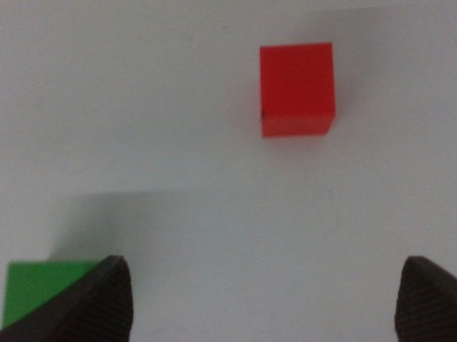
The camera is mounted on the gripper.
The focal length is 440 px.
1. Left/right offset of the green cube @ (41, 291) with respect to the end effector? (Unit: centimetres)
Something like 12.8 cm left.
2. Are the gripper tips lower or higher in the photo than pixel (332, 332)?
The gripper tips are higher in the photo.
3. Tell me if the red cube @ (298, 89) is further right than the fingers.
Yes
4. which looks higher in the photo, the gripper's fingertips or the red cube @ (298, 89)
In the photo, the red cube @ (298, 89) appears higher than the gripper's fingertips.
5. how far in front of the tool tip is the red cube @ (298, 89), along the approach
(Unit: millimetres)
About 191 mm.
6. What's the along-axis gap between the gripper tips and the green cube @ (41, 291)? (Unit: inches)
5.0 in or so.
